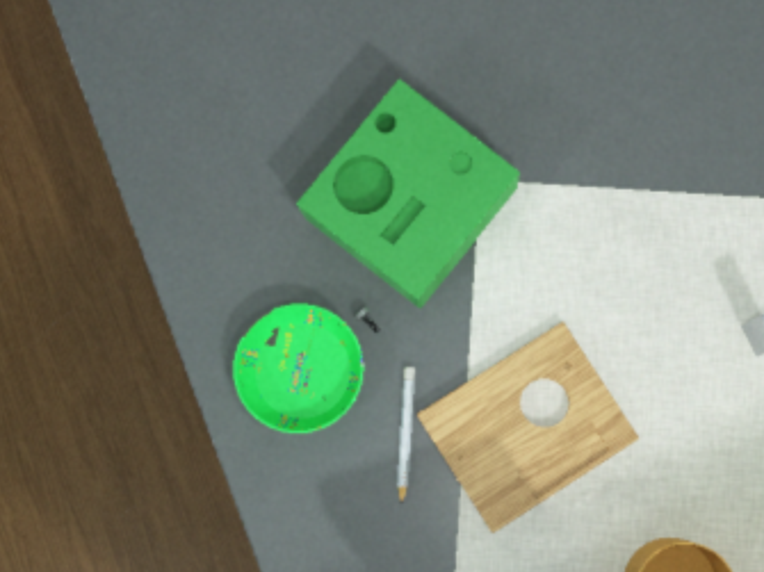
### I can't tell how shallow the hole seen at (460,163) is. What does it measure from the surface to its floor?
approximately 0.005m

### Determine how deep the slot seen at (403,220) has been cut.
approximately 0.009m

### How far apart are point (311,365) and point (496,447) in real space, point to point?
approximately 0.173m

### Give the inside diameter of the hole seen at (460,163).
approximately 0.019m

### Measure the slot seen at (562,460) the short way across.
approximately 0.030m

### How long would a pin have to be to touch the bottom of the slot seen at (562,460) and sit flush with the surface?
approximately 0.005m

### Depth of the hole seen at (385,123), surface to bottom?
approximately 0.017m

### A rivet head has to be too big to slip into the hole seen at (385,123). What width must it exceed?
approximately 0.018m

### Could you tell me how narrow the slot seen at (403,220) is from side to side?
approximately 0.014m

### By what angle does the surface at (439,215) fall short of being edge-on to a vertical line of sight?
approximately 90°

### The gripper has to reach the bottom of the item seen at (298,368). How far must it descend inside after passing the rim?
approximately 0.024m

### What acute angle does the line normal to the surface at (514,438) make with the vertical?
approximately 0°

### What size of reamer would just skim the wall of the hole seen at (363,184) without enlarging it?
approximately 0.049m

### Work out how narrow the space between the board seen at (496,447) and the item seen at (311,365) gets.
approximately 0.053m

